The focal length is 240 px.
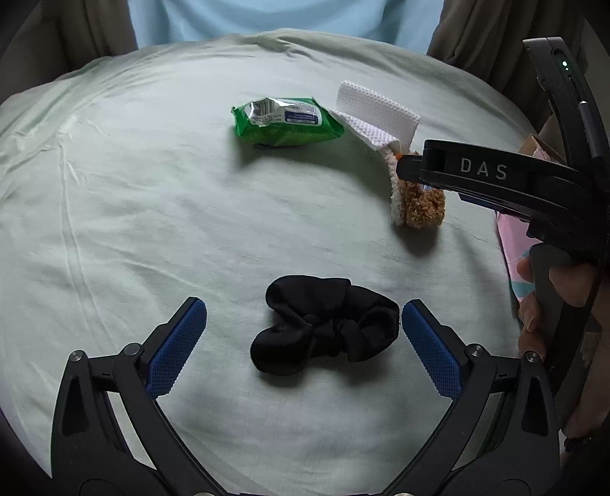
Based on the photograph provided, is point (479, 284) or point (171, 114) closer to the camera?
point (479, 284)

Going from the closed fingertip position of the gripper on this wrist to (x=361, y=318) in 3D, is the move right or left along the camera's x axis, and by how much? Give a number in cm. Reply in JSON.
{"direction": "right", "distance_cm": 3.0}

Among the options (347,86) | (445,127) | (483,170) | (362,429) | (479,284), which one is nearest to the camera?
(483,170)

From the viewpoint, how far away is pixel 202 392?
4.24 inches

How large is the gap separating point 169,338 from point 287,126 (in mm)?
193

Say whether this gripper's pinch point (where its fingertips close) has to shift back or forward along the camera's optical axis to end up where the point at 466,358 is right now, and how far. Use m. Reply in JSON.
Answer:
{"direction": "back", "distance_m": 0.070}

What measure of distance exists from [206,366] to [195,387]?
1.6 centimetres

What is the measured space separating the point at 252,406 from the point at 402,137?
10.34 inches

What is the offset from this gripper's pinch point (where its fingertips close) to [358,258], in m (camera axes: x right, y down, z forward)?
(0.037, -0.018, 0.036)

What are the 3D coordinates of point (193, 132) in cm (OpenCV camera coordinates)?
(-12.7, -11.5, 22.4)

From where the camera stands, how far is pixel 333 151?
0.225m

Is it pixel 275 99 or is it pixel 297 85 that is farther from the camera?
pixel 297 85

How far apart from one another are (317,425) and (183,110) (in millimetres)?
354

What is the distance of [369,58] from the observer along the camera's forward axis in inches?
15.01

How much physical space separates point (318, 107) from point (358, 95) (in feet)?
0.181

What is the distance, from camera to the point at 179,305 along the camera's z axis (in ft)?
0.440

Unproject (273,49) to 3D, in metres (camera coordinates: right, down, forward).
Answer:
(-0.070, -0.402, 0.391)

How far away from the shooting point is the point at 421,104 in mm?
316

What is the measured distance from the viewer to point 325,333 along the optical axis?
0.378ft

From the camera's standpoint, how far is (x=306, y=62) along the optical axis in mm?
358

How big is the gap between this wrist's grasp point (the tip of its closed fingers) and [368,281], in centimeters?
5.2

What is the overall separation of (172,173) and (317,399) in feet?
0.715

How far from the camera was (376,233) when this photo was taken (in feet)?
0.592

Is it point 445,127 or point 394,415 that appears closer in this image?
point 394,415

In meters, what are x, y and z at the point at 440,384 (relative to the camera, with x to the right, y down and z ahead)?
(0.051, 0.056, 0.065)

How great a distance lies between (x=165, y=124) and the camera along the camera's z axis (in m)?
0.231

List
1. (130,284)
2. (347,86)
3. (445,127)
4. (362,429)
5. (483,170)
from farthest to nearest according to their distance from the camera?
(445,127)
(347,86)
(130,284)
(362,429)
(483,170)
